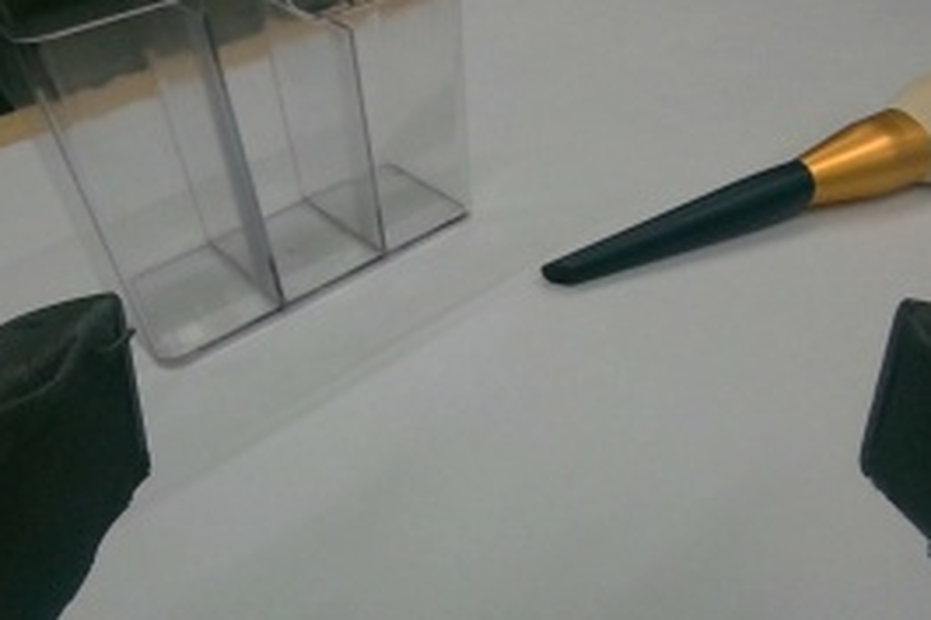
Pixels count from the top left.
If I'm looking through this camera, how far away is the gold ferrule? Answer: 26.4cm from the camera.
What is the longest measurement of the gold ferrule? Answer: Roughly 4.3cm.
To pick up the gold ferrule, how wide is it across? Answer: It's about 2.6cm across.
Report the depth value at the organizer. Answer: Estimated at 20.0cm.
need distance the organizer near (232, 68) to the gold ferrule near (869, 159) Answer: 21.3cm or so.
